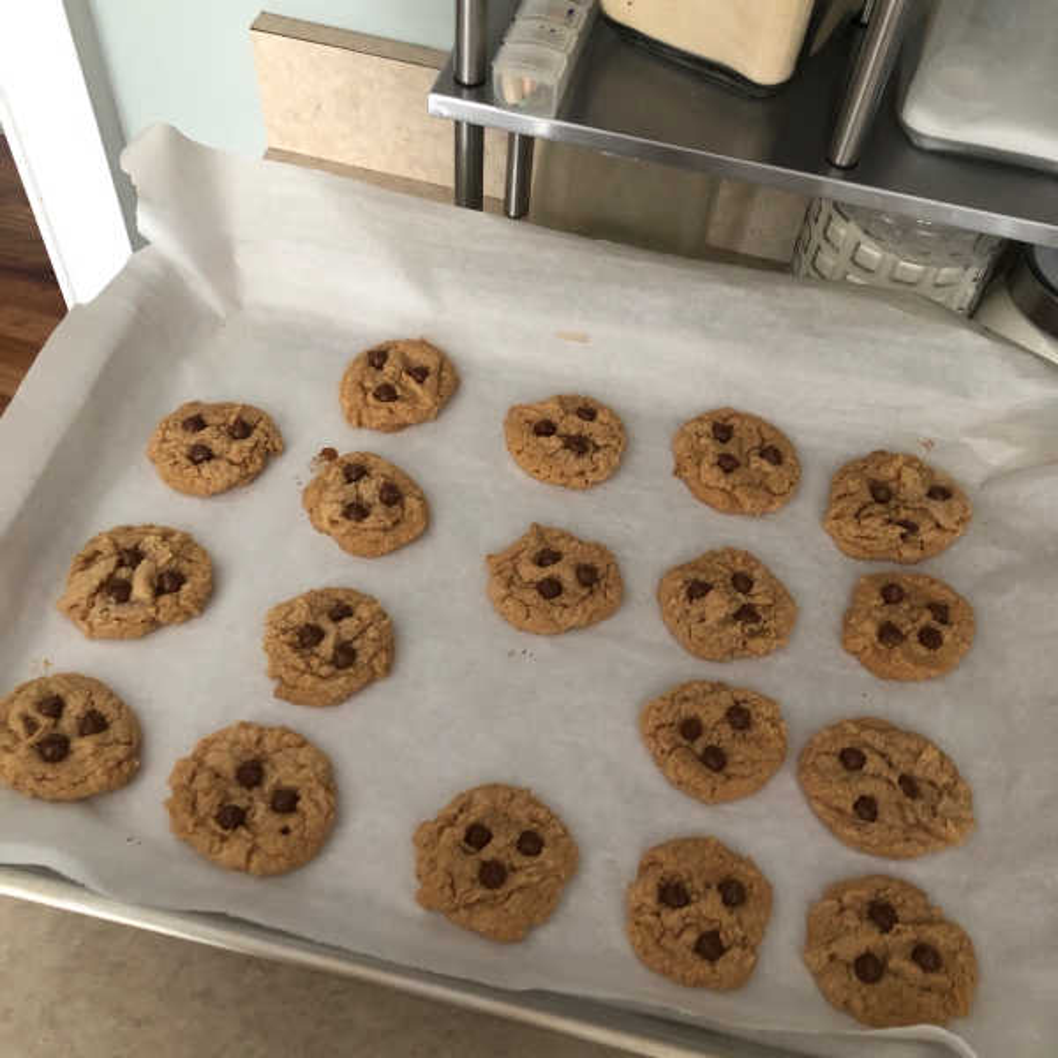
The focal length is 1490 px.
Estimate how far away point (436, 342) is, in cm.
63.4
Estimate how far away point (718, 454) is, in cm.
60.1
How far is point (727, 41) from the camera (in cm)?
53.6
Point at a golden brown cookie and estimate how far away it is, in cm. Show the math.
Position in the image: (886, 789)
Opposite edges: (803, 750), (970, 829)
Size in the image = √((970 - 803)² + (829 - 750)²) = 185 px
Real size ≈ 6.7 cm
Distance = focal length × real size / size in the image = 1490 × 6.7 / 185 = 54.0 cm
